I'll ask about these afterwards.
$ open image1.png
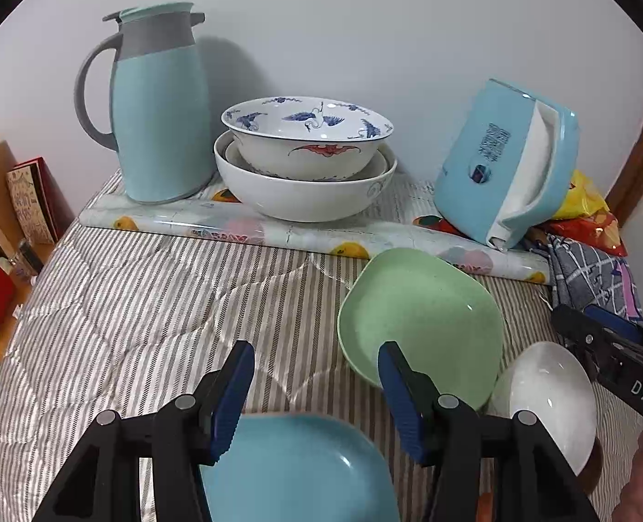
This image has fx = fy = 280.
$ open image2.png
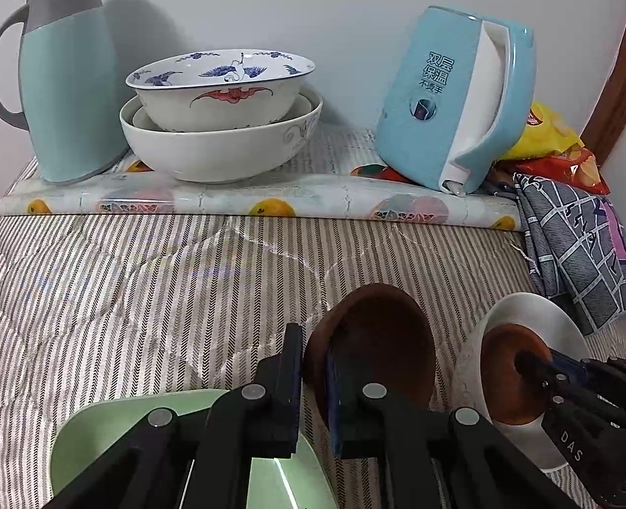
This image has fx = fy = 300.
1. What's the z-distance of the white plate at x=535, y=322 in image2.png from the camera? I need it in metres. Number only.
0.170
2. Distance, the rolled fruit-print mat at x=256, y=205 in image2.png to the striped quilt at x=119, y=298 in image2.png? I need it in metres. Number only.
0.133
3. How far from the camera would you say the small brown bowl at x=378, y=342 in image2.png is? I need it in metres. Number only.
0.128
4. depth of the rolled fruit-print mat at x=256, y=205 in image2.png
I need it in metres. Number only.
0.241
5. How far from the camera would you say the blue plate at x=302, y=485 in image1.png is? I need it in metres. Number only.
0.140
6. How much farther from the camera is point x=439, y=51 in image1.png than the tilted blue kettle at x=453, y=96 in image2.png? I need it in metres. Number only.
0.043
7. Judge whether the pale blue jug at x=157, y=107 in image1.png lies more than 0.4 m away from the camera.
no
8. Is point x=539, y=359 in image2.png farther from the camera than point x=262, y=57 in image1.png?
no
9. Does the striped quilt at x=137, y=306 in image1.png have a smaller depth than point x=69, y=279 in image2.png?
no
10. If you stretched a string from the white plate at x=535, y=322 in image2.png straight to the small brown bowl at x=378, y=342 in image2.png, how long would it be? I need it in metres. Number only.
0.138
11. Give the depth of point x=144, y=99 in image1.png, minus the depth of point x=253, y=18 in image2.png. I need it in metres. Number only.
-0.060
